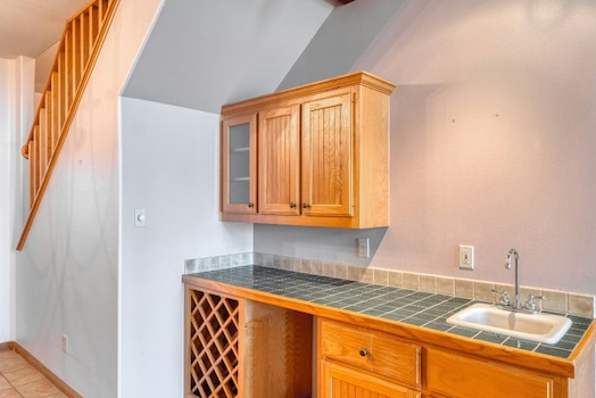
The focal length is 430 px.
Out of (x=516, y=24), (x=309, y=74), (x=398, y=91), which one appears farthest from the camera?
(x=309, y=74)

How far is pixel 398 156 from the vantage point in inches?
94.0

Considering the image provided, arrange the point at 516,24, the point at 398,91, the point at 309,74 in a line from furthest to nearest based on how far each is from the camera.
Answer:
1. the point at 309,74
2. the point at 398,91
3. the point at 516,24

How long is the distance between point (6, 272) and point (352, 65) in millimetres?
3493

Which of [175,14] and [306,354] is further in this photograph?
[306,354]

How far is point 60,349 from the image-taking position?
303 cm

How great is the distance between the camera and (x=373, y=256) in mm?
2499

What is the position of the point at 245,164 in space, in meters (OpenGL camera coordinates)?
(-0.35, 0.23, -2.84)

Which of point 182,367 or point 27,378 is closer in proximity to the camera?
point 182,367

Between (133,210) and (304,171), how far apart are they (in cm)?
103

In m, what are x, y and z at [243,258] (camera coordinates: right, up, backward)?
(-0.39, -0.43, -3.10)

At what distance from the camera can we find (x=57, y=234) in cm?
310

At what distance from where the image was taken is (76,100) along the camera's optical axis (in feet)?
9.36

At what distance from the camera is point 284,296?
2201 millimetres

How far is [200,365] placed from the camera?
264 centimetres

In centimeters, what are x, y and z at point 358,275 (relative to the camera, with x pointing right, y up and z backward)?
(36, -45, -255)

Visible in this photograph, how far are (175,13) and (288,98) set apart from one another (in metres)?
0.75

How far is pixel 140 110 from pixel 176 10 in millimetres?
676

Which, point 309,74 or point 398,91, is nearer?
point 398,91

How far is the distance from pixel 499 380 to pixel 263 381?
1.40 meters

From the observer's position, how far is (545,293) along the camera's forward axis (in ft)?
6.31

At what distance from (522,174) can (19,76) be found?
409cm

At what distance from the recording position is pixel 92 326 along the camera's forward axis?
2.67 meters
